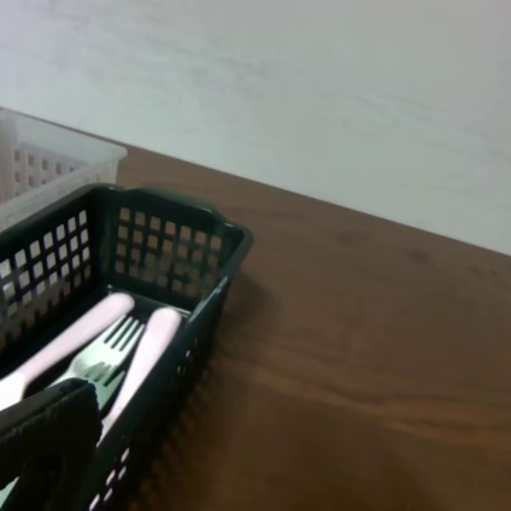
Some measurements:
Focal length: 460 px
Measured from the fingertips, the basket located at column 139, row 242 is 0.289 m away.
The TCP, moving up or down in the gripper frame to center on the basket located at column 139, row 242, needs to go 0.066 m down.
